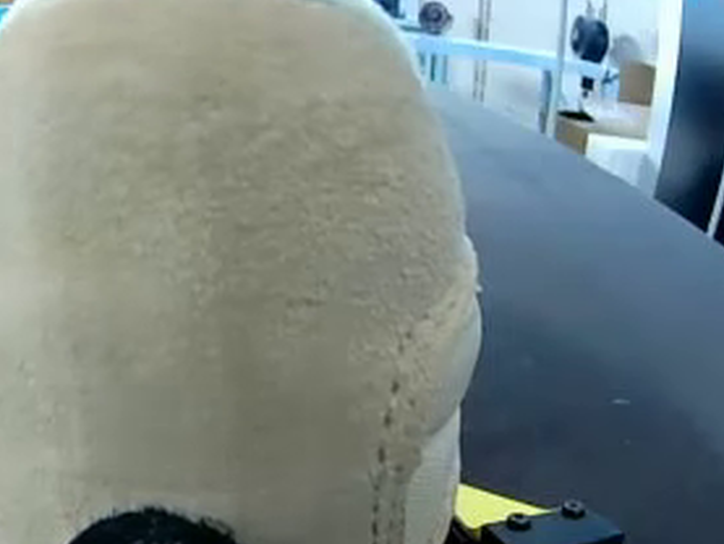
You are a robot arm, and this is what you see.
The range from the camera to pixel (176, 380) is 48 mm.
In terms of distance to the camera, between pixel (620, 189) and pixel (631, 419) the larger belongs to pixel (620, 189).
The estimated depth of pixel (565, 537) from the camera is 73 mm.
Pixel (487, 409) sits 183 mm from the camera.
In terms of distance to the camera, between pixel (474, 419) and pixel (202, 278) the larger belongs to pixel (474, 419).
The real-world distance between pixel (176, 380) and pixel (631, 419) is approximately 187 mm.
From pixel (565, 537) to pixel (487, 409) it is 111 mm.
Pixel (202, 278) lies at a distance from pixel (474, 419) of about 148 mm.
